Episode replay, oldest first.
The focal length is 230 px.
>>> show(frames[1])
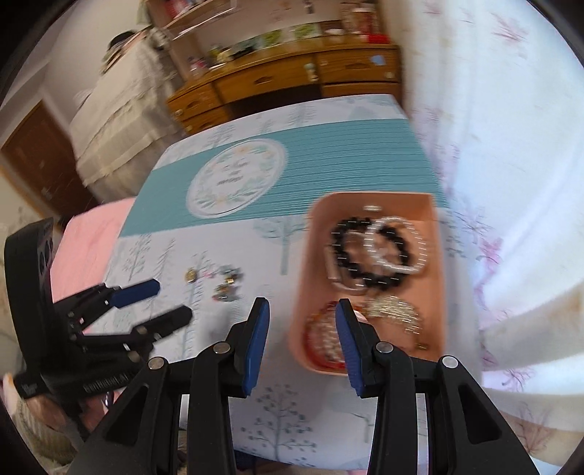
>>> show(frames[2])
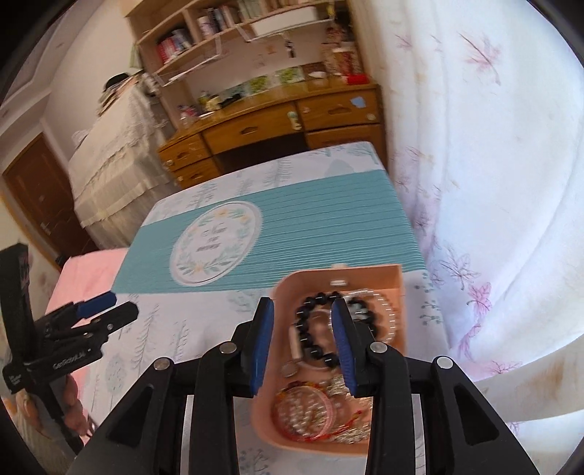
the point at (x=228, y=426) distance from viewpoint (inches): 1.8
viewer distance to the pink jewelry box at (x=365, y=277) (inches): 9.0
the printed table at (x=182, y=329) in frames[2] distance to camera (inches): 11.2
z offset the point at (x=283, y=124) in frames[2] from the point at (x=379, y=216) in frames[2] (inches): 21.9
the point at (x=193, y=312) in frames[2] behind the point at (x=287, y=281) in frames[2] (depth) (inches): 2.4
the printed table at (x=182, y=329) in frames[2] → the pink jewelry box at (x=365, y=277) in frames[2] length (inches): 10.5
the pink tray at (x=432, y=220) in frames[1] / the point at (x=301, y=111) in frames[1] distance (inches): 16.1
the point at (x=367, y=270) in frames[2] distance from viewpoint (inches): 8.6
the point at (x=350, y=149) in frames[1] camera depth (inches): 13.8
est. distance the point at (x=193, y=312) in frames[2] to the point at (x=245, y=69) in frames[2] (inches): 59.2
